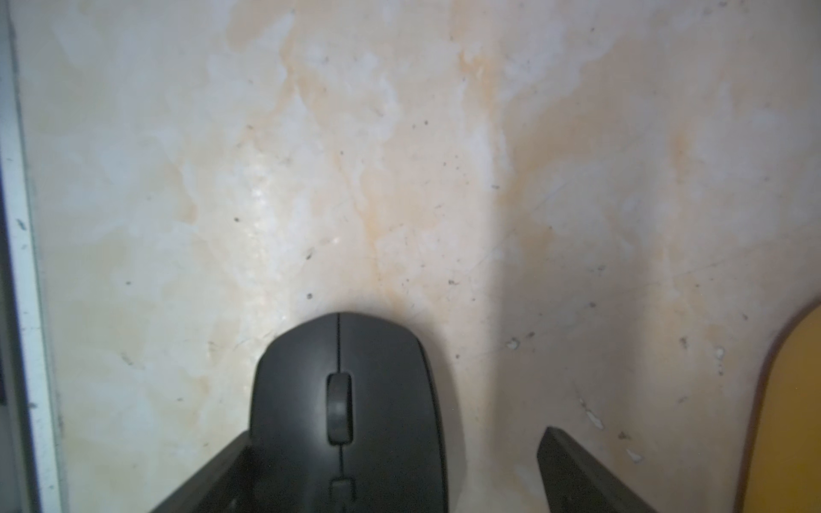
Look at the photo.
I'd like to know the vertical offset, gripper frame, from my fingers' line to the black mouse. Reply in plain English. The gripper's vertical error to the black mouse, expressed in its own frame, is 21 mm up.
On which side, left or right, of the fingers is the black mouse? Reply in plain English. Compared with the jaws, the black mouse is off to the left.
